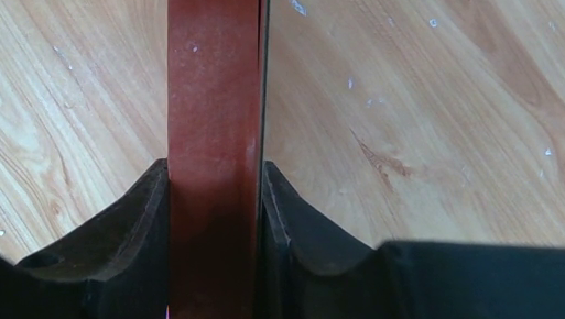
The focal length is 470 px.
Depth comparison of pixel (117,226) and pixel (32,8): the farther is pixel (32,8).
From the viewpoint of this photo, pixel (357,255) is 81 mm away.
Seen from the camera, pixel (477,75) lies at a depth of 199 mm.
